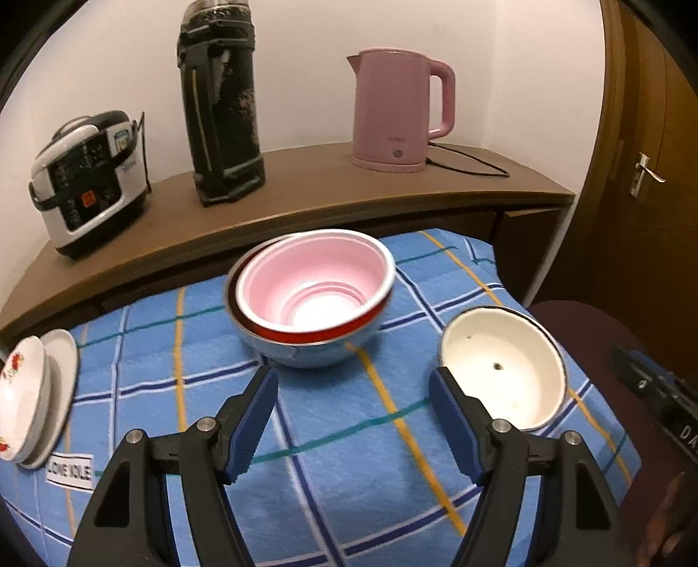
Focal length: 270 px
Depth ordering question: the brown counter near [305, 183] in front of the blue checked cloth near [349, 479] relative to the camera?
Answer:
No
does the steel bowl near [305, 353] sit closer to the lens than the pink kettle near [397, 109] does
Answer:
Yes
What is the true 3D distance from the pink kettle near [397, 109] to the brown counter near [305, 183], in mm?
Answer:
201 millimeters
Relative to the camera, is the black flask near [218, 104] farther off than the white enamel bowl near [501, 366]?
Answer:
Yes
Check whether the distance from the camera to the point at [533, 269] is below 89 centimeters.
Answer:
Yes
